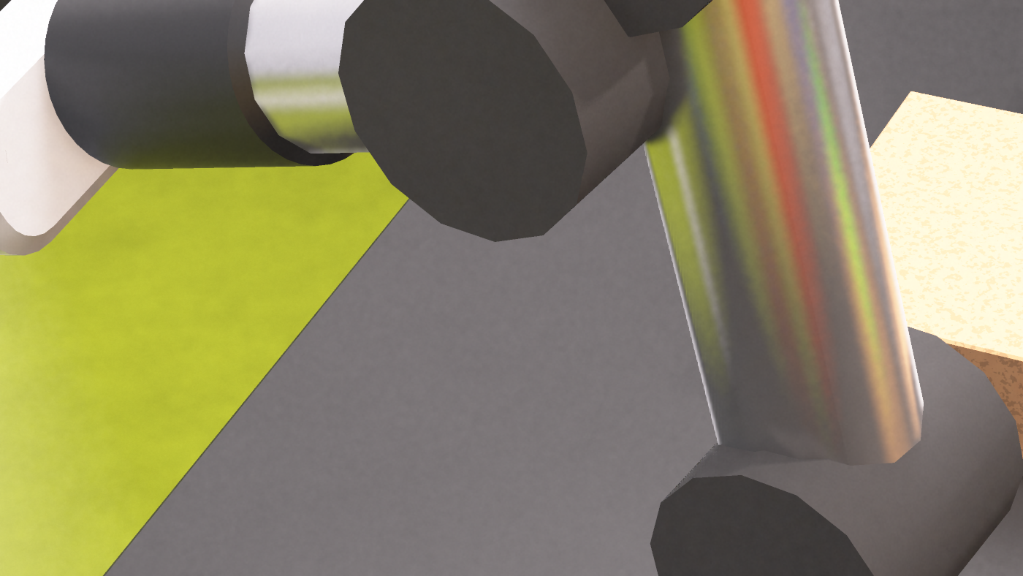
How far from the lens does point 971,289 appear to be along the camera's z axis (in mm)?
900

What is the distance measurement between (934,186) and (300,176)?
136.7cm

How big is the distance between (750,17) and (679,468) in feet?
0.970

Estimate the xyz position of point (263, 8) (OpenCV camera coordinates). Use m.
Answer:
(-0.055, -0.061, 0.678)

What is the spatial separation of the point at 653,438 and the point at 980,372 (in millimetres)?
219

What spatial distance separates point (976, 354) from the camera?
2.880 feet

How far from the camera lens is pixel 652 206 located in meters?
1.009

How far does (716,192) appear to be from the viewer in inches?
25.32

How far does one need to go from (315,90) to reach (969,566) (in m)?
0.280

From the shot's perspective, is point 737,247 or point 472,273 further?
point 472,273

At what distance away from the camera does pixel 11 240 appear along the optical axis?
2.385 ft

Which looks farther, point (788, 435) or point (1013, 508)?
point (1013, 508)

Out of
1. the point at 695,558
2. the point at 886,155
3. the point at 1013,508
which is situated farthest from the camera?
the point at 886,155

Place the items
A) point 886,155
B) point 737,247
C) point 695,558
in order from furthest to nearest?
point 886,155 → point 695,558 → point 737,247

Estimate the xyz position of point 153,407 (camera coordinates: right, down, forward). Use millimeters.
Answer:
(-239, 80, 2060)

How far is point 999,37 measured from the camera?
3.555 ft

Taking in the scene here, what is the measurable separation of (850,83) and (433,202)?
91 mm

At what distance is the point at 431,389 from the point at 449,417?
1.5cm

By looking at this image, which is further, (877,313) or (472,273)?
(472,273)

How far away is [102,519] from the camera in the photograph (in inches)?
77.45

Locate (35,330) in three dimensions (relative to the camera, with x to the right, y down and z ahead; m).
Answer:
(-0.330, 0.029, 2.140)

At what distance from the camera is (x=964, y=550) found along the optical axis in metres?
0.695

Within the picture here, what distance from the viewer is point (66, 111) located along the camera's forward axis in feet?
2.383
